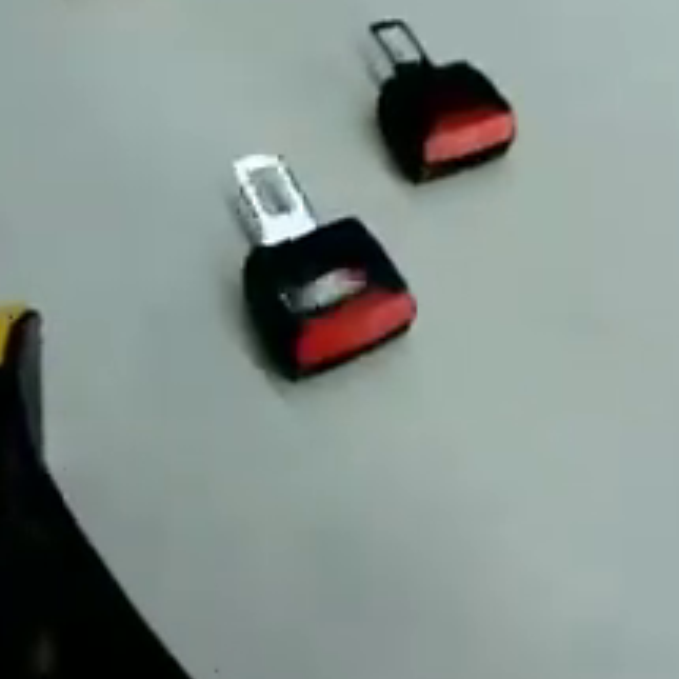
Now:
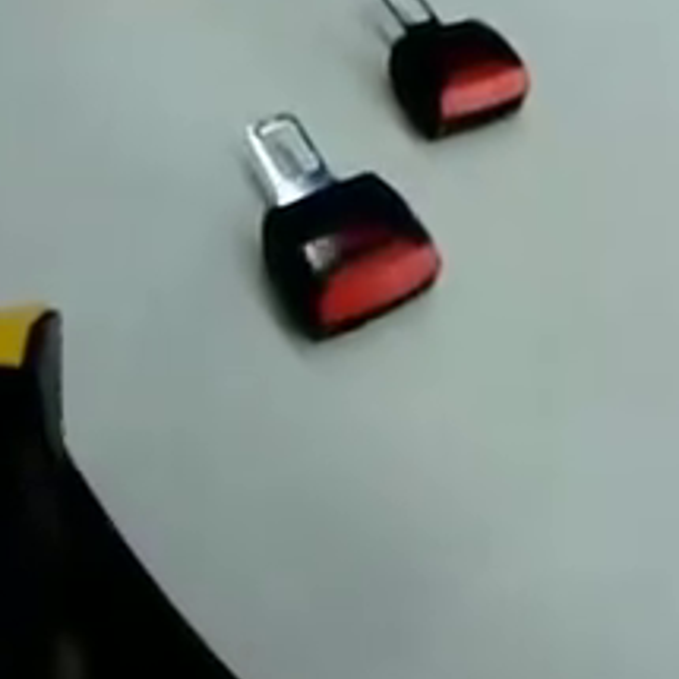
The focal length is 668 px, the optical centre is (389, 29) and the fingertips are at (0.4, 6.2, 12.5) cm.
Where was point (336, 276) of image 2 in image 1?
[313, 319]
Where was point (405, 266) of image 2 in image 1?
[381, 312]
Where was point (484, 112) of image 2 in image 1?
[469, 157]
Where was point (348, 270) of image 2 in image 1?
[325, 314]
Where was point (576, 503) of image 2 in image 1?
[550, 539]
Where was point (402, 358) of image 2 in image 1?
[381, 398]
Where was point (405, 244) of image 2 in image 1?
[381, 291]
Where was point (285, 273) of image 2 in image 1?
[265, 314]
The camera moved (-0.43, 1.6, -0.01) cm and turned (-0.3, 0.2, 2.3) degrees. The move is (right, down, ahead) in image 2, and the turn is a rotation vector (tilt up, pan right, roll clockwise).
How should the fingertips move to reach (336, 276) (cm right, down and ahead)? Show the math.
Same point in image 1: (313, 319)
Lens distortion: too large to triangulate
Depth by eye ~ 20.0 cm
Right of the camera ~ -1.7 cm
Down from the camera ~ 7.8 cm
From the fingertips = (right, down, depth) - fingertips = (-1.7, 7.8, 20.0) - (0.4, 6.2, 12.5) = (-2.1, 1.6, 7.5) cm
Between the fingers? no
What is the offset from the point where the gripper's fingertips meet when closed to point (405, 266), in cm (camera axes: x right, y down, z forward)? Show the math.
Same point in image 1: (381, 312)
Lens distortion: too large to triangulate
Depth by eye ~ 20.9 cm
Right of the camera ~ 0.5 cm
Down from the camera ~ 7.8 cm
From the fingertips = (right, down, depth) - fingertips = (0.5, 7.8, 20.9) - (0.4, 6.2, 12.5) = (0.1, 1.6, 8.4) cm
Between the fingers? no
